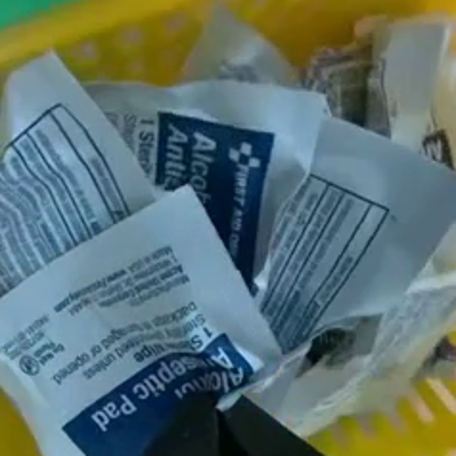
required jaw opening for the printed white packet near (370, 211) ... 2.3cm
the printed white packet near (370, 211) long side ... 3.3cm
